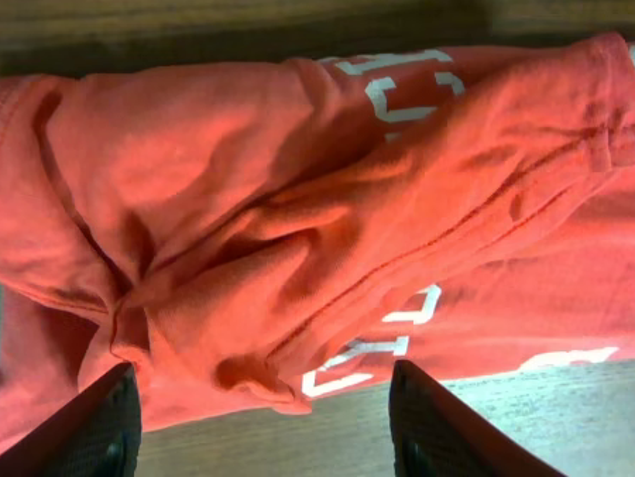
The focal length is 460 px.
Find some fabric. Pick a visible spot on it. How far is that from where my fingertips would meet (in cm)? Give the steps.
Where the fingertips would meet: pixel (263, 386), depth ≈ 9.5 cm
Fabric: pixel (253, 227), depth ≈ 15.7 cm
Ahead = object depth − fingertip depth = 15.7 − 9.5 = 6.2 cm
Right of the fingertips ≈ -0.4 cm
Down from the fingertips ≈ -3.2 cm
Straight-line distance = √(ahead² + right² + down²) = √(6.2² + (-0.4)² + (-3.2)²) = 7.0 cm
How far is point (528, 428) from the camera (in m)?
0.248
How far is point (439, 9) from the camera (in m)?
0.192
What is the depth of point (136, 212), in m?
0.155
